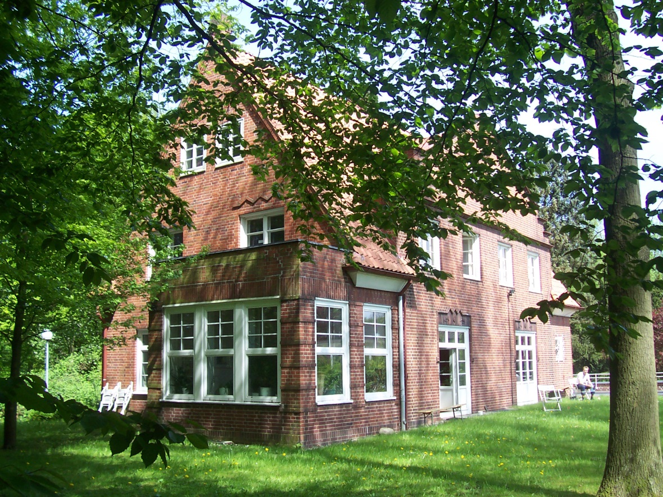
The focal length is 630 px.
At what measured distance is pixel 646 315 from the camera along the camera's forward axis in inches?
309

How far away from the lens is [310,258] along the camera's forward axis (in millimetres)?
9953

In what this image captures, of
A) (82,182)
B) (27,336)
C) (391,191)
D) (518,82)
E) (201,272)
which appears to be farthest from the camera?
(201,272)

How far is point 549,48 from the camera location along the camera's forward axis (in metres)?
6.89

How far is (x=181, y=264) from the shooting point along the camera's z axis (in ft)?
49.7

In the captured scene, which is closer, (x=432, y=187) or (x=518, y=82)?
(x=518, y=82)

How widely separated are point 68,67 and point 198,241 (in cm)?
725

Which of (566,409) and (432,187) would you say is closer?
(432,187)

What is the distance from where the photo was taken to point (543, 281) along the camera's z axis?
25.2 m

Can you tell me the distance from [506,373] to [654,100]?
53.7ft

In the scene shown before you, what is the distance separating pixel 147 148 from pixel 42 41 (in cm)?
409

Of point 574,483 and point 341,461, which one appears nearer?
point 574,483

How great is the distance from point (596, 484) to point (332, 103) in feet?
22.0

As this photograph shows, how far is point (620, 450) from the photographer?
781 centimetres

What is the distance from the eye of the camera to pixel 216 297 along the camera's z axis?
576 inches

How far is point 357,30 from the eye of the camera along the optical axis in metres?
8.08

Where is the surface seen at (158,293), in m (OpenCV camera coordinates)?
(-4.24, 1.10, 15.48)

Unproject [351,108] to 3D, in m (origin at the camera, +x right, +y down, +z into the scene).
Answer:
(0.28, -1.99, 8.96)

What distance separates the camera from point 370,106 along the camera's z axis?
26.3ft

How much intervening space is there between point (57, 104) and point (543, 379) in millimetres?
20881

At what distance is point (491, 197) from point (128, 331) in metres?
13.5

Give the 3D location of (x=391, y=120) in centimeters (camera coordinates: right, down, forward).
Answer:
(73, -156, 770)

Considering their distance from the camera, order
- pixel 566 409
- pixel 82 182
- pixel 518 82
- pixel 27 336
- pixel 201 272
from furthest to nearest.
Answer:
pixel 566 409 → pixel 201 272 → pixel 27 336 → pixel 82 182 → pixel 518 82
